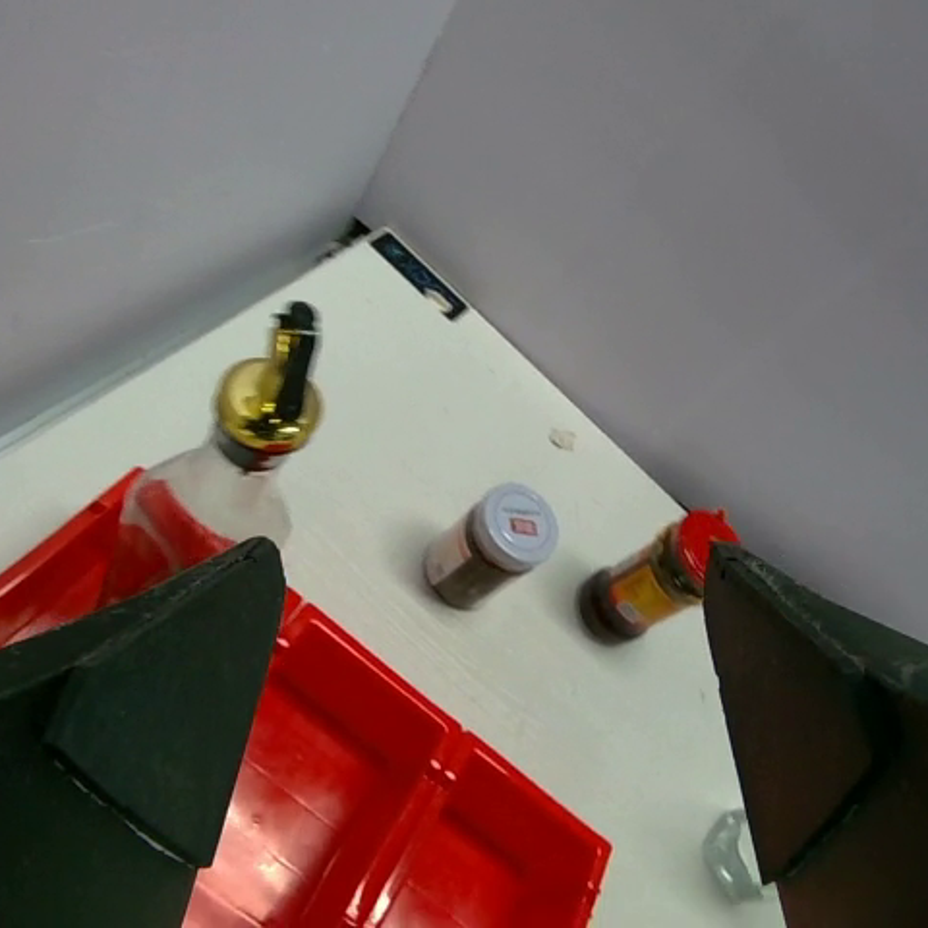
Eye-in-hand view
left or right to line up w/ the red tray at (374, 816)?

left

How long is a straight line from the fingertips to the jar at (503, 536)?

roughly 36.6 cm

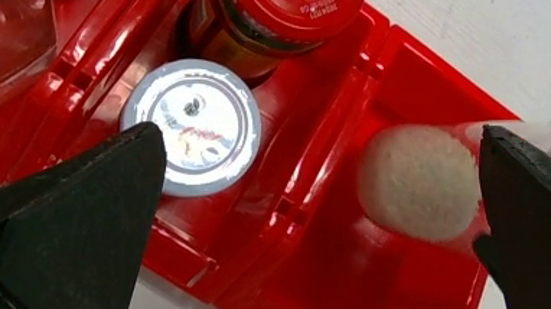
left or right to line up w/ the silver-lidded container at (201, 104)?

left

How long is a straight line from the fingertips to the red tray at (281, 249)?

roughly 14.5 cm

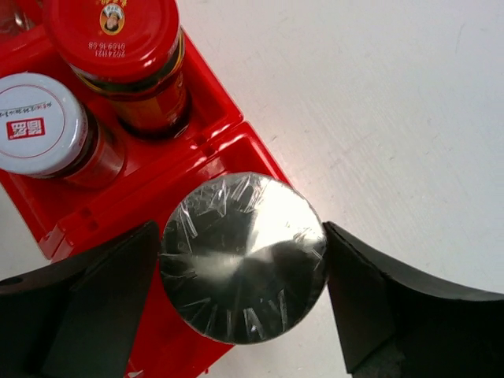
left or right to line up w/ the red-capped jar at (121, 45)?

left

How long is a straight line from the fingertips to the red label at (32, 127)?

roughly 13.8 cm

